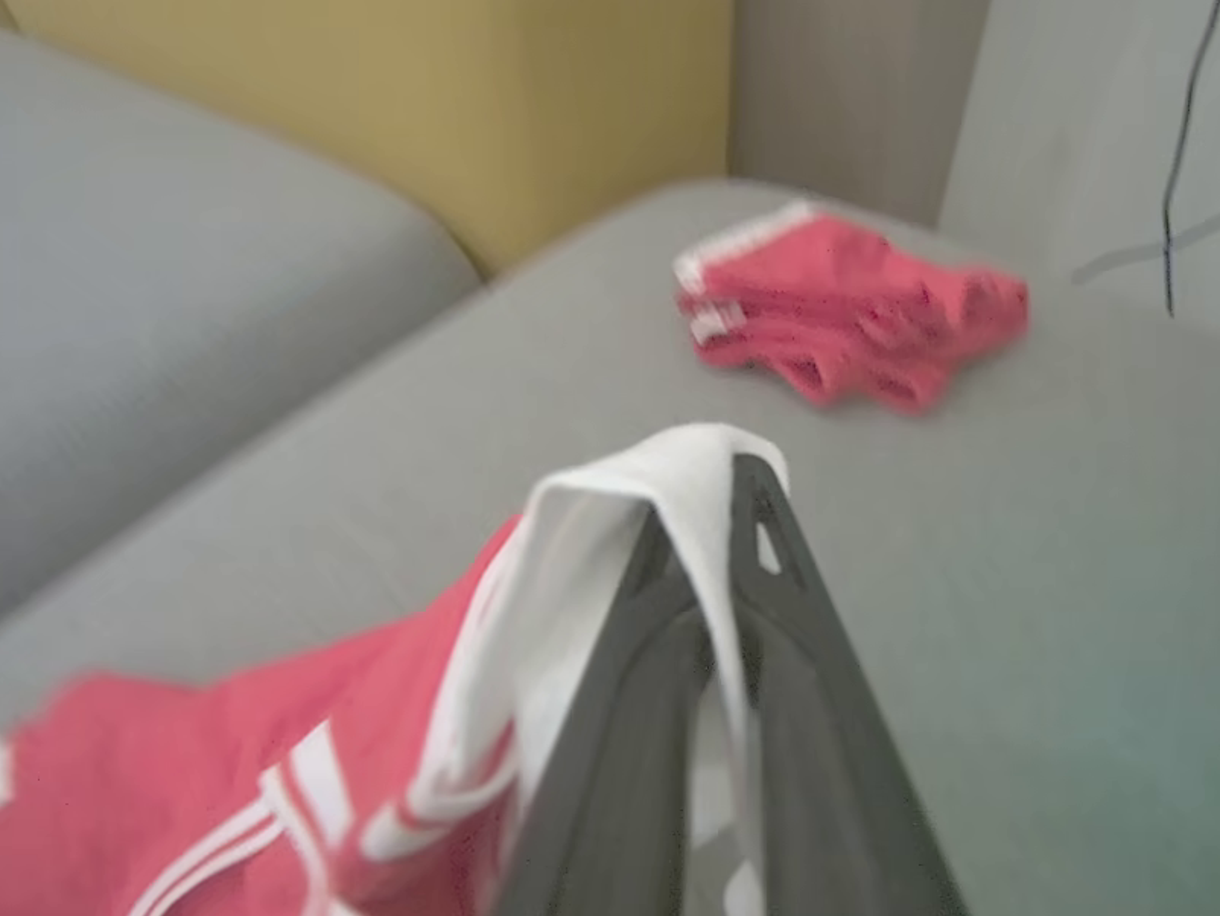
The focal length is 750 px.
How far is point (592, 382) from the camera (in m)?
0.410
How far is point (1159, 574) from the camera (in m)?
0.342
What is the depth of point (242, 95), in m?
0.781
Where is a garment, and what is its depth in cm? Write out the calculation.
Location: (810, 302)
Opposite edges: (678, 256), (966, 359)
Size in pixels = √((966 - 678)² + (359 - 256)²) = 306 px
True size ≈ 17.2 cm
Depth = focal length · true size / size in pixels = 750 · 17.2 / 306 = 42.2 cm
